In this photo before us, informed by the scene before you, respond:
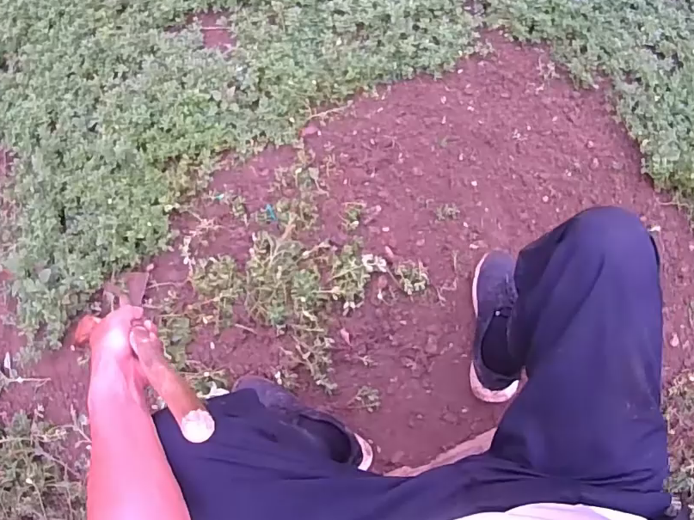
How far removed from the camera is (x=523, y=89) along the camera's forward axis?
111.2 cm

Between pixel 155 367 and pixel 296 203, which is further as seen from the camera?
pixel 296 203

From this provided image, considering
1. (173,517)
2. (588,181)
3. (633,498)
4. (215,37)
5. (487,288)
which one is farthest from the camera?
(215,37)

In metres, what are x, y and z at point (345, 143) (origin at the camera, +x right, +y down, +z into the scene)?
(-0.004, -0.241, 1.079)

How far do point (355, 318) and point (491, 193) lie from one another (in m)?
0.373

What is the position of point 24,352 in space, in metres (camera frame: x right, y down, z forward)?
(-0.690, 0.203, 0.962)

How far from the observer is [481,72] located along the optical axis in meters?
1.126

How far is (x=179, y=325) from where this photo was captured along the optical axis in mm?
991

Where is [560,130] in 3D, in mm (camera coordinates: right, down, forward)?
(465, -283, 1064)

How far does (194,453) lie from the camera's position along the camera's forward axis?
1.527ft

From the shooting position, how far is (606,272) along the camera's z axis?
0.462m

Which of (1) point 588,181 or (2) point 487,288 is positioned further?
(1) point 588,181

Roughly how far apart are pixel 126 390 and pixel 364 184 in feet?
2.243

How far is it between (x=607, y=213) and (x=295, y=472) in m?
0.411

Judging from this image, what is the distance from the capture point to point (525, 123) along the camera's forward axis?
1.069m

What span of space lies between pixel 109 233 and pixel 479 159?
2.545ft

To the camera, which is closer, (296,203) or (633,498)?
(633,498)

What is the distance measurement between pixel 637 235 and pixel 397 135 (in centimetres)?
66.8

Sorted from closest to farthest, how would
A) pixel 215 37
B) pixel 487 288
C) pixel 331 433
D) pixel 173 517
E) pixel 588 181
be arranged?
1. pixel 173 517
2. pixel 331 433
3. pixel 487 288
4. pixel 588 181
5. pixel 215 37

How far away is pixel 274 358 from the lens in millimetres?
942

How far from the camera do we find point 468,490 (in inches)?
20.37

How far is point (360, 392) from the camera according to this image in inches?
37.66

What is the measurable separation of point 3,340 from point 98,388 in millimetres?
830
